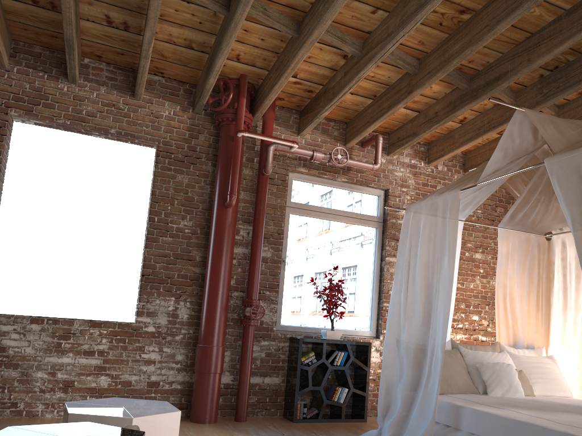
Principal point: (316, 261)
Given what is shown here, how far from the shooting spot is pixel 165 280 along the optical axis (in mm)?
4942

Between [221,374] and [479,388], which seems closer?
[479,388]

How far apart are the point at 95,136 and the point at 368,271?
10.8ft

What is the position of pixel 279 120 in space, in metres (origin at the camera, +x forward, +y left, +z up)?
(5.58, 0.41, 1.57)

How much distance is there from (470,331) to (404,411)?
265 cm

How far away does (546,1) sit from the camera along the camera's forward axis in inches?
148

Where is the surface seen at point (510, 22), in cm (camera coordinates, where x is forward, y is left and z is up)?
(360, -139, 172)

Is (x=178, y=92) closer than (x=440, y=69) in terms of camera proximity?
No

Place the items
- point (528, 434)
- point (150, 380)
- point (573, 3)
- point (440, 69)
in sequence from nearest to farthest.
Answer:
point (528, 434), point (573, 3), point (440, 69), point (150, 380)

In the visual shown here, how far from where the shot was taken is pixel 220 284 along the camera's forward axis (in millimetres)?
4842

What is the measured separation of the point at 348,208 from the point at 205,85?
216 centimetres

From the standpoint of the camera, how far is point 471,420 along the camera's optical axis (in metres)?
3.52

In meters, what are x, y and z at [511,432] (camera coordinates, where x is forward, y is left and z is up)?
(3.17, -1.24, -1.09)

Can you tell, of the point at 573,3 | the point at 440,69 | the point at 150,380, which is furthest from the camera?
the point at 150,380

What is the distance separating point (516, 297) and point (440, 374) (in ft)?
5.74

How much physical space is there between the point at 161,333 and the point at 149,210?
121 centimetres

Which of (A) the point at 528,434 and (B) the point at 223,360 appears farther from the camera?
(B) the point at 223,360

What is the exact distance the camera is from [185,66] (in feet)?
16.0

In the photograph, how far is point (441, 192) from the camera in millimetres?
4167

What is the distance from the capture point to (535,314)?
5.18 m

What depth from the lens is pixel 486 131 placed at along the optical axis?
17.7ft

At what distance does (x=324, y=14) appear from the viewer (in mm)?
3633

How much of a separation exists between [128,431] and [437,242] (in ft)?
9.20
